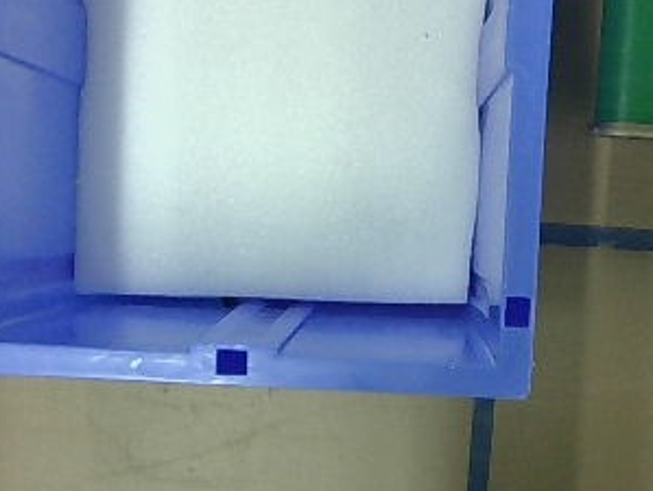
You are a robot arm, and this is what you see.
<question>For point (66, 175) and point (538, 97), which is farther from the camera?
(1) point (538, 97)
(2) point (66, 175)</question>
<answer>2</answer>
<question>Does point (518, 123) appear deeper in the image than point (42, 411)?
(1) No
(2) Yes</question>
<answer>1</answer>
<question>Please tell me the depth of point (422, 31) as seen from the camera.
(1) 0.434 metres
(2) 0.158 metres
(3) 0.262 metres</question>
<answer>1</answer>
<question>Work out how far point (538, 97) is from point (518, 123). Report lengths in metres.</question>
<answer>0.011 metres</answer>
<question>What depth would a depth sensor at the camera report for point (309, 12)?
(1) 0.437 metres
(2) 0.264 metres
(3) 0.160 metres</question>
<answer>1</answer>
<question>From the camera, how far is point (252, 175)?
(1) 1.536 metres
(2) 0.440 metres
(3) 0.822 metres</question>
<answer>2</answer>
